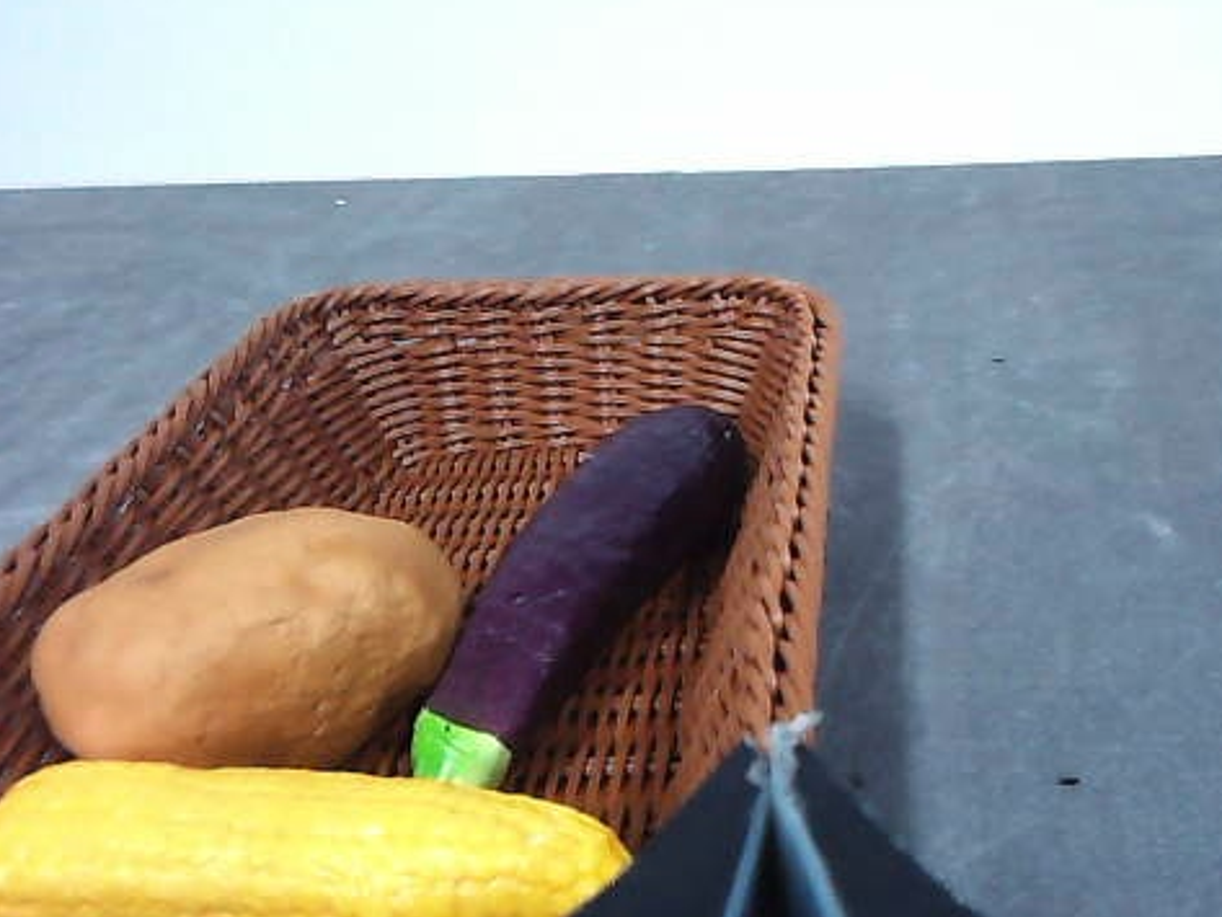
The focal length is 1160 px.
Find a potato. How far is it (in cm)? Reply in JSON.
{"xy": [262, 636], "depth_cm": 25.1}
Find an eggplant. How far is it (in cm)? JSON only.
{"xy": [657, 492], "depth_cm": 32.8}
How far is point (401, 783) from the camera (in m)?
0.234
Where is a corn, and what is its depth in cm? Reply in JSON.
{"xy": [96, 848], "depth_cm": 21.5}
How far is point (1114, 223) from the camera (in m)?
0.610
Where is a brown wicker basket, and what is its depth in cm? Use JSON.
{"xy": [435, 404], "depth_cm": 41.4}
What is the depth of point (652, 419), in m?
0.358
